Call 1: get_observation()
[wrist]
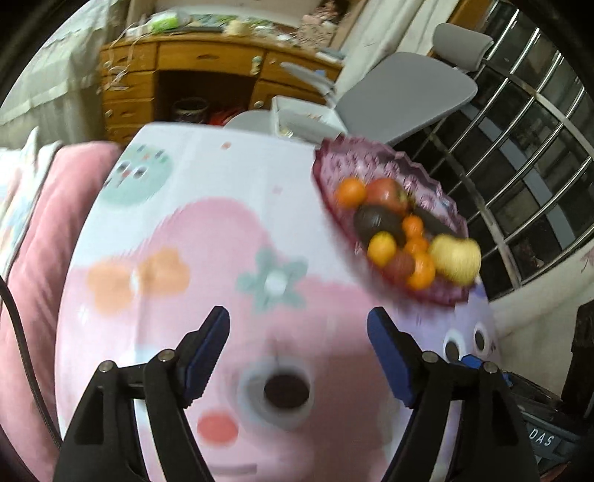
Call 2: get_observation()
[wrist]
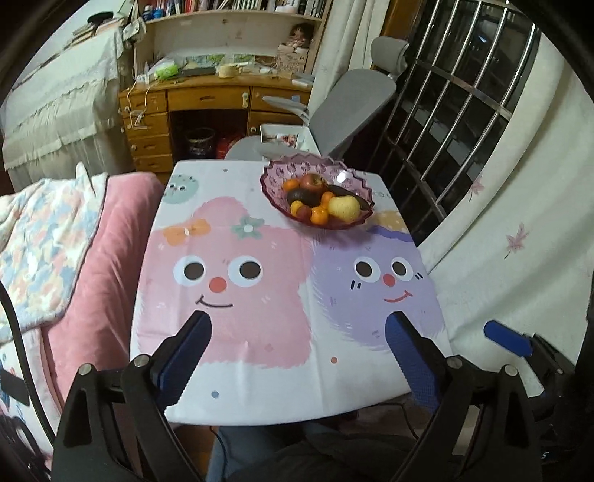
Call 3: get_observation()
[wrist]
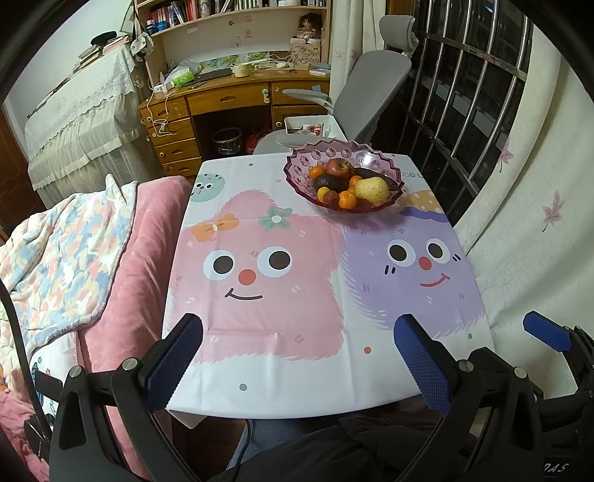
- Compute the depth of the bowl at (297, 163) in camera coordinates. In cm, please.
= 52.5
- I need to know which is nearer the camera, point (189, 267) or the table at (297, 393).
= table at (297, 393)
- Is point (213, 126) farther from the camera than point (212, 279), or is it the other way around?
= point (213, 126)
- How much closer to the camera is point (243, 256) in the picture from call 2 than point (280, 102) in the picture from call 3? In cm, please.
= 63.2
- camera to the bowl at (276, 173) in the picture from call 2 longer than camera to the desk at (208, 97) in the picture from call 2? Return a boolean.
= false
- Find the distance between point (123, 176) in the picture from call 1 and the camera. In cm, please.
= 22.0
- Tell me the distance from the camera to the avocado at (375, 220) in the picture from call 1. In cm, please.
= 24.2
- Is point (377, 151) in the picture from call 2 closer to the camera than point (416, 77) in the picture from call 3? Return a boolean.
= false
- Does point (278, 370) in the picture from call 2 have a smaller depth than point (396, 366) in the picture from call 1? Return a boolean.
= false
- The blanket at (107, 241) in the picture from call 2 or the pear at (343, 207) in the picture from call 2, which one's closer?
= pear
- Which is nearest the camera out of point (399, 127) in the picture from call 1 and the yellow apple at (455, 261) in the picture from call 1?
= yellow apple at (455, 261) in the picture from call 1
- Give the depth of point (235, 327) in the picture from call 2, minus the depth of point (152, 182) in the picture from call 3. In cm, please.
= -41.9
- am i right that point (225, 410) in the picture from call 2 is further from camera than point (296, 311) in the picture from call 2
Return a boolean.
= false
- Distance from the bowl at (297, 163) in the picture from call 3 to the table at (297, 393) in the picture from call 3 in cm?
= 48.5
